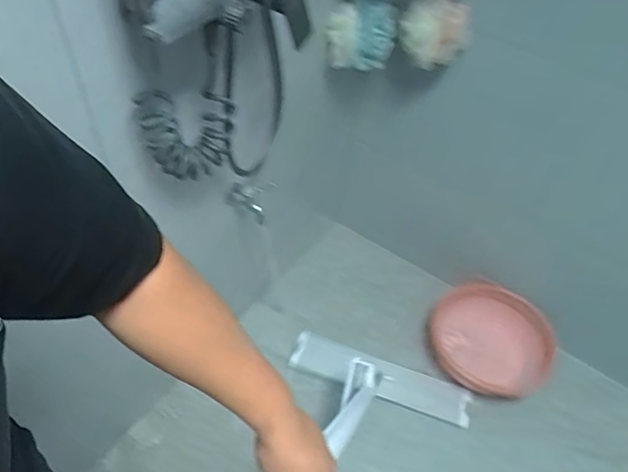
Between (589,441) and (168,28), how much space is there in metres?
1.46

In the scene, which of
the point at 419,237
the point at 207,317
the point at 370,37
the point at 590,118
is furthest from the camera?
the point at 419,237

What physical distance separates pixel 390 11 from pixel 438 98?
0.22 metres

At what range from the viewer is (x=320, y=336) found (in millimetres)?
1483

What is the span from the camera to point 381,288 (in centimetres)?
158.8

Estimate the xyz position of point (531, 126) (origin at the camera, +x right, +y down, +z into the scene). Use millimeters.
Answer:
(499, -250, 1226)

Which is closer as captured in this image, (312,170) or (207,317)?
(207,317)

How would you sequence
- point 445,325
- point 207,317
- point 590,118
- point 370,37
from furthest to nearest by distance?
1. point 445,325
2. point 590,118
3. point 370,37
4. point 207,317

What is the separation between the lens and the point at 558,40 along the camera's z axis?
3.620ft

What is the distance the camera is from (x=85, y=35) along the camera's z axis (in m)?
0.59

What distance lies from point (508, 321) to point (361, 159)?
61.1 cm

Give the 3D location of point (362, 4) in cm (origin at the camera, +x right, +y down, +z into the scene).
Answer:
(9.8, -48.7, 108.6)

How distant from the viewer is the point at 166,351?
1.342 ft

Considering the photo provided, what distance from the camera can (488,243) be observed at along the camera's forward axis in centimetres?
158.3

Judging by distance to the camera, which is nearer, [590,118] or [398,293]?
[590,118]

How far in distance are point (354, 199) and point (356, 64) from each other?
1.798 ft

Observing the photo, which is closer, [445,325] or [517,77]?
[517,77]

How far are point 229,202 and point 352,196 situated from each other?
0.58 metres

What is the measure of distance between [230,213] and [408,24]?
21.45 inches

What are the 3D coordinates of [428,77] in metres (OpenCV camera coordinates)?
(0.245, -0.344, 1.131)

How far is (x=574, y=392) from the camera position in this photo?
1.49m

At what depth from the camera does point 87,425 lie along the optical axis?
1.24m

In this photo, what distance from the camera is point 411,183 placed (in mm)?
1484
